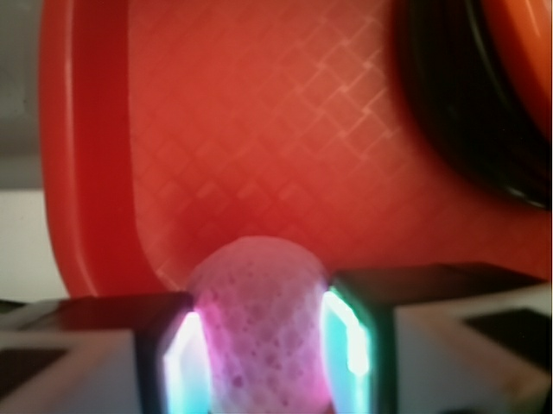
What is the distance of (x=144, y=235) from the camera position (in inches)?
3.35

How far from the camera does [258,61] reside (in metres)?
0.07

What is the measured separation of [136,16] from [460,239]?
11.0cm

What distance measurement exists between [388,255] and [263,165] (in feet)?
0.14

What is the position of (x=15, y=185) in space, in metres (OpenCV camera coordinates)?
(-0.095, -0.010, 0.102)

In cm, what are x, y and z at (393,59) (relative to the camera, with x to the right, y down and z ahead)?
(3.3, -3.9, 7.0)

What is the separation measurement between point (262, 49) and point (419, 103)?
0.139 feet

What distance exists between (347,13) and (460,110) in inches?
1.46

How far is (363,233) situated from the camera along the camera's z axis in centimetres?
7.8

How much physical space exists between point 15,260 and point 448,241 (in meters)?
0.15

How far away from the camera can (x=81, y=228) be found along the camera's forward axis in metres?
0.07

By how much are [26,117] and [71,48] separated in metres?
0.05

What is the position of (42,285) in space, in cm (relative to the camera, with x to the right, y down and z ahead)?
(-8.8, 3.0, 10.7)

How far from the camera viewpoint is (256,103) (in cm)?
7.6

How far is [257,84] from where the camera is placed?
7.5cm

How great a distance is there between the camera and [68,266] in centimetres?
6.8

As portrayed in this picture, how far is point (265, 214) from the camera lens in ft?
0.27

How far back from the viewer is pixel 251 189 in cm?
8.0
